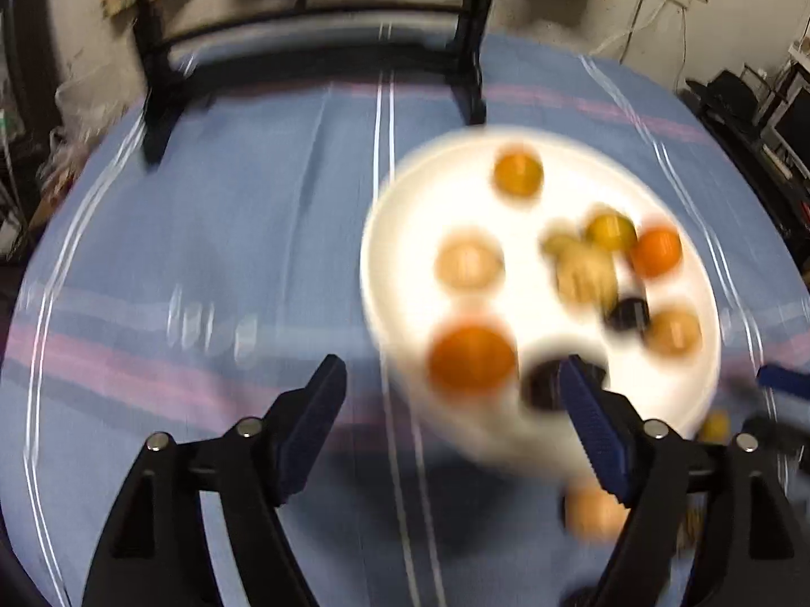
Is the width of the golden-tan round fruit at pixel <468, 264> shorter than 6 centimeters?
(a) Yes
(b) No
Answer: (a) Yes
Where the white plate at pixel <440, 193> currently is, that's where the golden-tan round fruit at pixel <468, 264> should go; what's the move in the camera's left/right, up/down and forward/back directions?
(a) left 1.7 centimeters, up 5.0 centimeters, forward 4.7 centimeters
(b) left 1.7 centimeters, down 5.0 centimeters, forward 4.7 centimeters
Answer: (a) left 1.7 centimeters, up 5.0 centimeters, forward 4.7 centimeters
